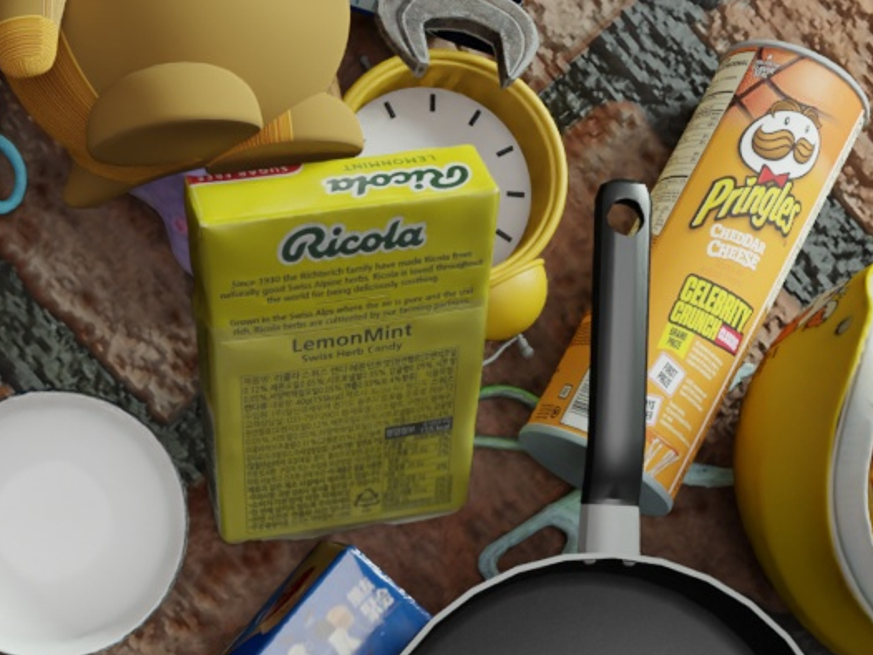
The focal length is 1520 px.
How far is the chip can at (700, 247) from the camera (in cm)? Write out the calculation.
Edge pixels: (800, 46), (577, 485)
True span across the line of sight ≈ 22.7 cm
Span in pixels = √((800 - 577)² + (485 - 46)²) = 492 px
Depth = focal length · true span / span in pixels = 1520 · 22.7 / 492 = 70.1 cm
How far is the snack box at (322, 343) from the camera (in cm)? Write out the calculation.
Edge pixels: (342, 158), (340, 531)
True span across the line of sight ≈ 15.9 cm
Span in pixels = √((342 - 340)² + (531 - 158)²) = 373 px
Depth = focal length · true span / span in pixels = 1520 · 15.9 / 373 = 64.8 cm
